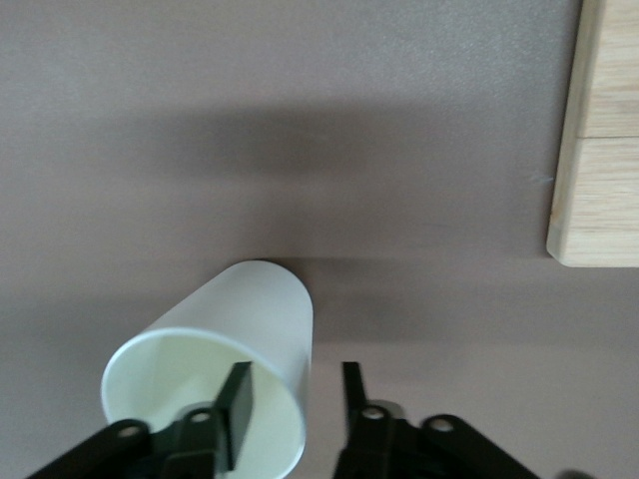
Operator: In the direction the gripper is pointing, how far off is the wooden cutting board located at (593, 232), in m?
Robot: Still 0.008 m.
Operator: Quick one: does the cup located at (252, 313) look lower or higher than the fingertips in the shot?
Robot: In the shot, the cup located at (252, 313) appears higher than the fingertips.
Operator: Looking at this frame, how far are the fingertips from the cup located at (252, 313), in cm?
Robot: Estimated at 4.0 cm.
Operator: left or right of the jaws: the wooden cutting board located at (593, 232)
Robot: I'd say right.
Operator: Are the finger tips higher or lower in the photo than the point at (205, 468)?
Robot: In the photo, the finger tips appear higher than the point at (205, 468).
